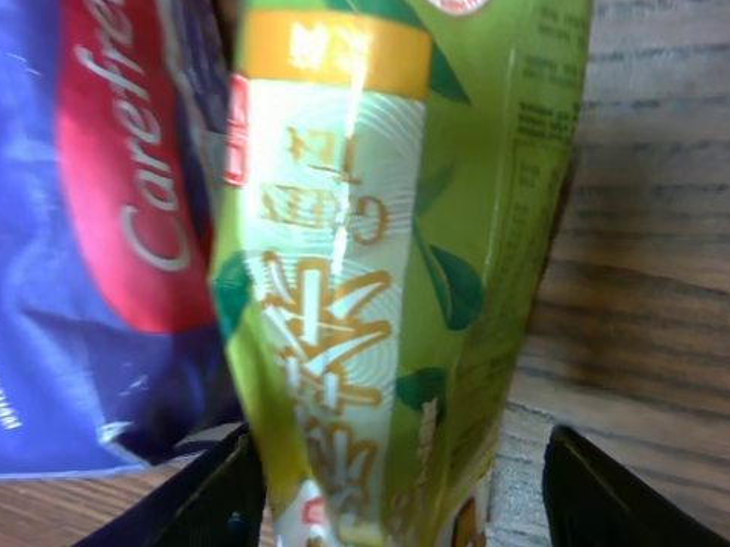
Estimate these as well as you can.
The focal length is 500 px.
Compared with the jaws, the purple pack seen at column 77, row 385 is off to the left.
